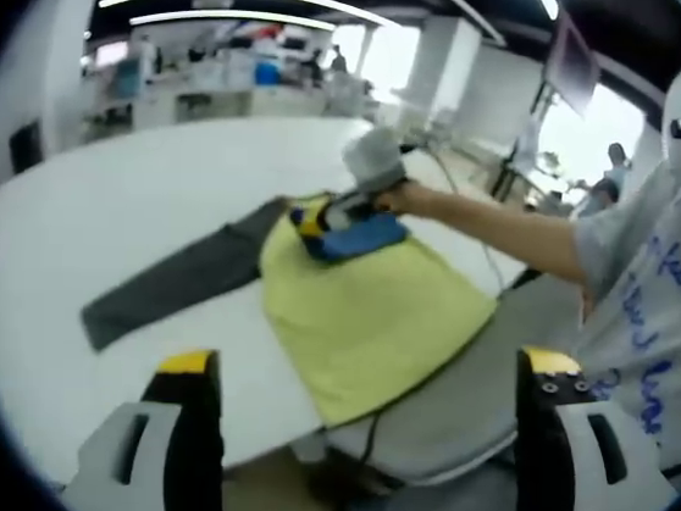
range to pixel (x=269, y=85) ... 83.9 inches.
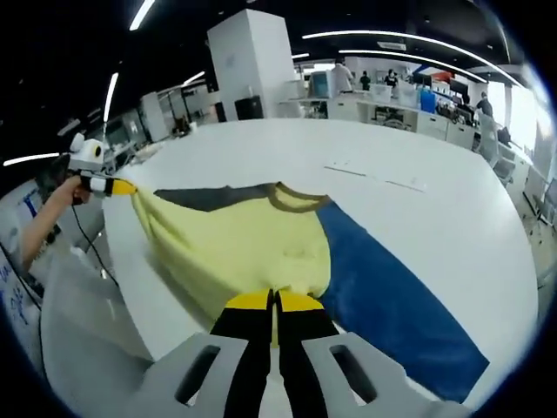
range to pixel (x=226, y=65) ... 94.4 inches.
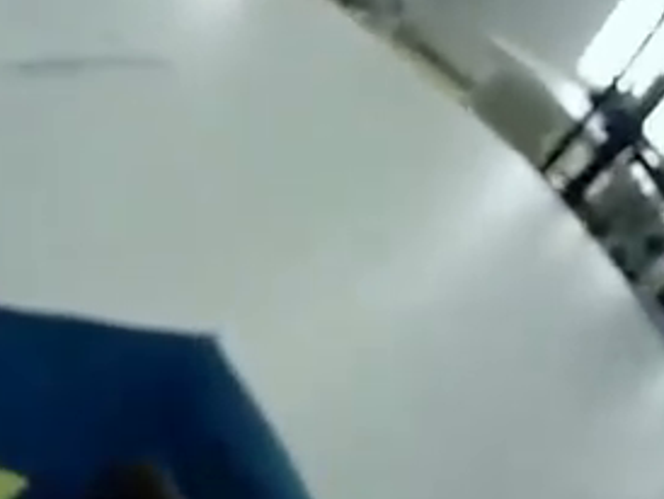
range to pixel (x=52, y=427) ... 4.9 inches.
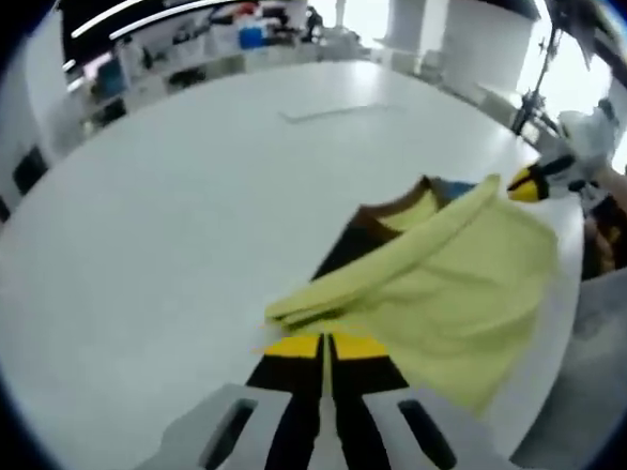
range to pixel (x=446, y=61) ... 104.0 inches.
